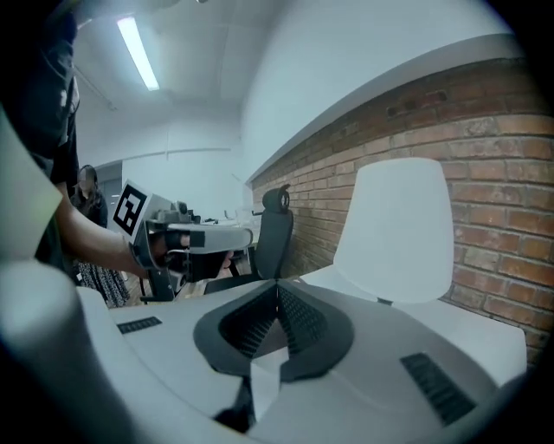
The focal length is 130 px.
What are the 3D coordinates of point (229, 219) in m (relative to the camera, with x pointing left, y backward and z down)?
(0.895, -2.341, 0.014)

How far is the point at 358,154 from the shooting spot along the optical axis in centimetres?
48.5

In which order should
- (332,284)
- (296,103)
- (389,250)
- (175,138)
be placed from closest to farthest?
1. (389,250)
2. (332,284)
3. (296,103)
4. (175,138)

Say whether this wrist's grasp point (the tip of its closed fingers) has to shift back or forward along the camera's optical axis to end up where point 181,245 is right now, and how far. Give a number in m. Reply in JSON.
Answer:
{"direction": "forward", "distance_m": 0.026}

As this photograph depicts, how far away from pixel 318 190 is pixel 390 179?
2.183 ft

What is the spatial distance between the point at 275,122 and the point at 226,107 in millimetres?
2235

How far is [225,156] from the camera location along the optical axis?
2313 mm

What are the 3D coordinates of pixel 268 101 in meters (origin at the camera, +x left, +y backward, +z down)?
(0.084, -0.936, -1.039)

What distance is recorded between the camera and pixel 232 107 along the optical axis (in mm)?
2136

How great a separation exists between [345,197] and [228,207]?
7.618ft

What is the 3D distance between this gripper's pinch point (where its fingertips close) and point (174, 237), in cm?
12.1

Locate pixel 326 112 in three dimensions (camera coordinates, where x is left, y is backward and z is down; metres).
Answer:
(-0.205, -0.448, -0.452)

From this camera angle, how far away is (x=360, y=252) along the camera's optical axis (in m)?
0.164

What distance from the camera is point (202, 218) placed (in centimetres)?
234.4

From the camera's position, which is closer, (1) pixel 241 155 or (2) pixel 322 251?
(2) pixel 322 251

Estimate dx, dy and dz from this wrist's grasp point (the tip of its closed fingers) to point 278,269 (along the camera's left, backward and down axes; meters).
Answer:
(-0.007, -0.599, 0.227)

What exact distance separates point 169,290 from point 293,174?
1.028 meters

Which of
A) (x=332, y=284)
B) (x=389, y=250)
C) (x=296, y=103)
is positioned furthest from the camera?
(x=296, y=103)

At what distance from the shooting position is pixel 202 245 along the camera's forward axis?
0.133m

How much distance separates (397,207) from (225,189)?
2.649 metres

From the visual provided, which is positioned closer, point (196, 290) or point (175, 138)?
point (196, 290)

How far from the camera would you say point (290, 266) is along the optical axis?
4.105ft

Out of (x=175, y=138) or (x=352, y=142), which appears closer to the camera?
(x=352, y=142)

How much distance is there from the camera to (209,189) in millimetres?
2320

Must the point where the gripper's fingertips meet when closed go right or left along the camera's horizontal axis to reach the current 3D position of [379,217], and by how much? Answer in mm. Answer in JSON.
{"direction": "right", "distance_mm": 136}

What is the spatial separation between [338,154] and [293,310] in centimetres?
70.4

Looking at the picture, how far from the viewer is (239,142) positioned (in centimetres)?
234.7
